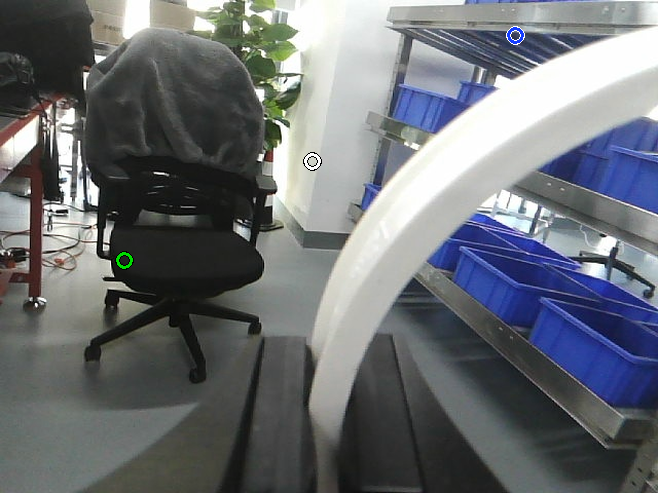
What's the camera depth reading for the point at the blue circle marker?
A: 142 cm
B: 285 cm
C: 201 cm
C
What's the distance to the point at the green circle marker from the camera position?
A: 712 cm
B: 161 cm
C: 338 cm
B
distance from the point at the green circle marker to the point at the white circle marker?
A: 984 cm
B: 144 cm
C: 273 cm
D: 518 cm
B
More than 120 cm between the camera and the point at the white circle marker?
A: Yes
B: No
A
